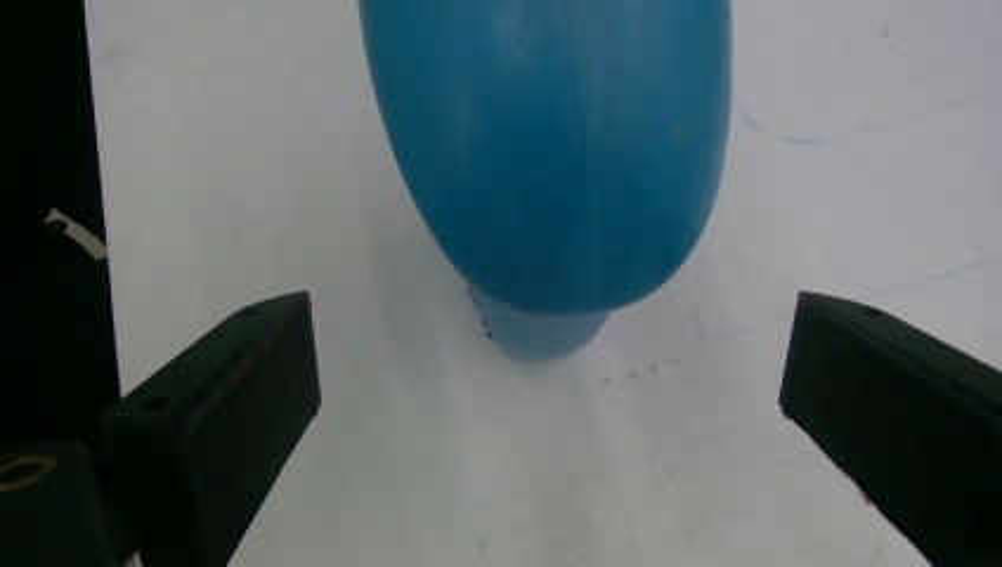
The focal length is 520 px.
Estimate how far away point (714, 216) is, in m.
0.23
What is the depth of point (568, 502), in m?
0.21
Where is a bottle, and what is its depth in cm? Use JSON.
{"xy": [549, 166], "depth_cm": 6.5}
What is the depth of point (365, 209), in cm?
23.6
